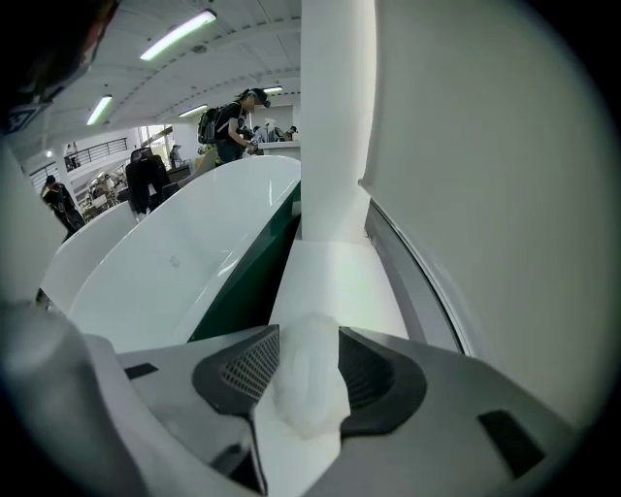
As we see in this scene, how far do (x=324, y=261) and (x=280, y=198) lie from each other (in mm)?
228

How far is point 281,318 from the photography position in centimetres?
25.6

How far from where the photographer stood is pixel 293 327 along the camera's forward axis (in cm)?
24.3

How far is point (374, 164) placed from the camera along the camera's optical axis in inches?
10.97

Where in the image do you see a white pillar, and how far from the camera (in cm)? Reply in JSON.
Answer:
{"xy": [334, 116], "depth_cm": 26.7}

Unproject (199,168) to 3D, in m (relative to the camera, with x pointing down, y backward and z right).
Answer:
(-0.514, -0.703, -0.686)

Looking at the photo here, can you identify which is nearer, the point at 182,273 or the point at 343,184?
the point at 343,184

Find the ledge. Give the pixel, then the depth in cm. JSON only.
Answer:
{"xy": [334, 272], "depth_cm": 34.8}

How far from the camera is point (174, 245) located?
545mm

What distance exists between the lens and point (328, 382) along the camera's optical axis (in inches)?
6.67

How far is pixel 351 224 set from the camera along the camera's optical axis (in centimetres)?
41.5

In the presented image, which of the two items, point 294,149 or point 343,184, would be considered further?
point 294,149

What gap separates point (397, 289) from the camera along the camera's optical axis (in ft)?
0.92

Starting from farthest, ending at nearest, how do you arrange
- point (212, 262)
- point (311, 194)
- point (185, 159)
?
point (185, 159), point (212, 262), point (311, 194)

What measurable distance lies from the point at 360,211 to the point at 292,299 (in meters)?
0.29

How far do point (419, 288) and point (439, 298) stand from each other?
0.04 metres

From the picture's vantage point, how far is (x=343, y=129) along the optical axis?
0.28 m

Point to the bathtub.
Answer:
(164, 261)

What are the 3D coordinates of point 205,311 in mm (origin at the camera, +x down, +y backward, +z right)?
(81, -164, -142)

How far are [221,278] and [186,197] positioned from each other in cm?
74.3
